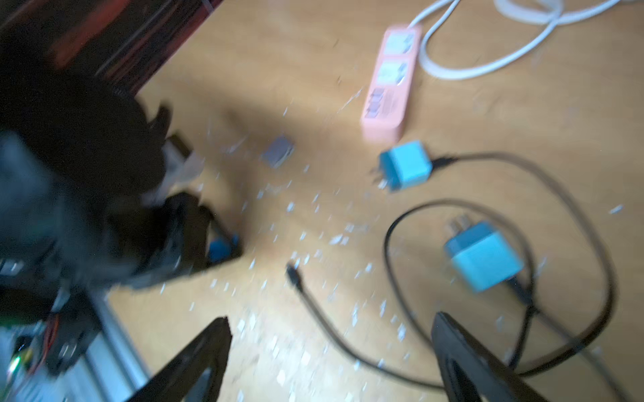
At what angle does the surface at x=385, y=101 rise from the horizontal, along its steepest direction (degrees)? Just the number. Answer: 2
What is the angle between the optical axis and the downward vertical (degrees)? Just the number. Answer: 27
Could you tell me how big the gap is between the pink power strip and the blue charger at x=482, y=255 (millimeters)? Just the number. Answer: 107
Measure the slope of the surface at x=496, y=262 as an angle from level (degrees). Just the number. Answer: 8
